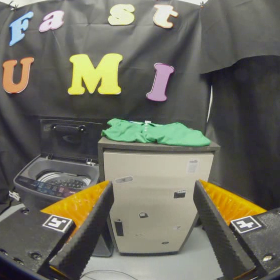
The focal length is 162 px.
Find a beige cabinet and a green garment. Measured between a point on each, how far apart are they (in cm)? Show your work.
Beige cabinet: pixel (155, 198), depth ~ 52.7 cm
Green garment: pixel (157, 132), depth ~ 54.0 cm
Gap in the image plane ~ 28.0 cm
Depth gap = 54.0 - 52.7 = 1.3 cm
Straight-line distance = sqrt(gap in the image plane**2 + depth gap**2) = sqrt(28.0**2 + 1.3**2) = 28.0 cm
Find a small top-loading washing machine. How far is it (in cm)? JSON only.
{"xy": [57, 181], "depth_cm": 64.6}
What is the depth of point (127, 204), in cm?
52.0
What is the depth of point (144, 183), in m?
0.503
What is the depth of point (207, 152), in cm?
51.1
